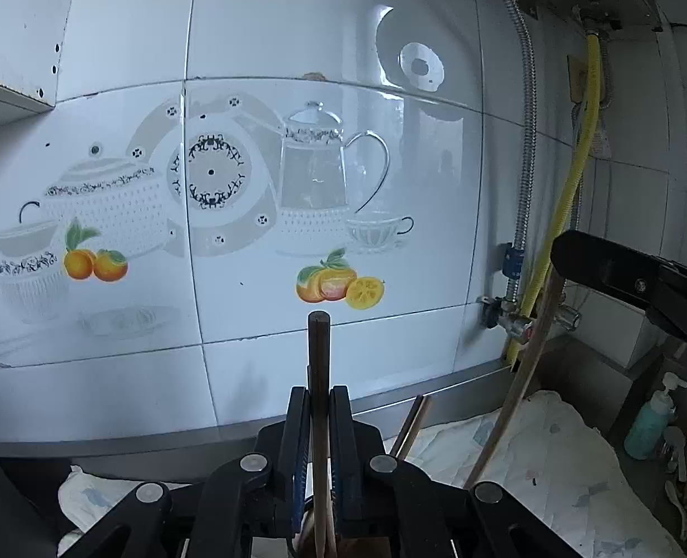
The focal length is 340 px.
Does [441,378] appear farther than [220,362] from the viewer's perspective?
Yes

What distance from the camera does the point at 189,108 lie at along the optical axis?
0.792 ft

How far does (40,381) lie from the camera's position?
240mm

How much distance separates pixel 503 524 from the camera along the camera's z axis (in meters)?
0.052

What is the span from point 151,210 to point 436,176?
28.8cm

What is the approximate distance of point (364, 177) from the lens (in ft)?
1.065

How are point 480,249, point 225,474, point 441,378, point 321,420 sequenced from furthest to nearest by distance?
point 441,378 > point 480,249 > point 321,420 > point 225,474

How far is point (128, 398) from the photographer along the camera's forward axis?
29.0 cm

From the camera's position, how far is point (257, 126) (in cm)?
27.0

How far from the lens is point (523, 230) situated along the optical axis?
0.383 meters

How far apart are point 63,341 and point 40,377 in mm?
60

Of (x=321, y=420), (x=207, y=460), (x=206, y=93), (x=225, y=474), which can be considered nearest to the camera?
(x=225, y=474)

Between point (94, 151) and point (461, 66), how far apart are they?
0.387 meters

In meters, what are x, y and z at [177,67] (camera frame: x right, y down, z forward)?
(-0.135, -0.184, 0.225)

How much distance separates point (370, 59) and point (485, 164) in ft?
0.615

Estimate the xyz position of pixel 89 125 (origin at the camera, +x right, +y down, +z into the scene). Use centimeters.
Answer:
(-20.9, -13.6, 20.7)

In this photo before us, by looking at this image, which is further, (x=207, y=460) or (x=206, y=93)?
(x=207, y=460)

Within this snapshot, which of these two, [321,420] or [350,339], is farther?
[350,339]

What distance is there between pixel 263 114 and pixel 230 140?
0.037m

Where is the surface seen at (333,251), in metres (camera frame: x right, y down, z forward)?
(-0.010, -0.027, 0.335)

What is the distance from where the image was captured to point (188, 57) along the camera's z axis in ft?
0.739

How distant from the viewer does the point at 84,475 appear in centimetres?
25.1

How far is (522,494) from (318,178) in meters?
0.472
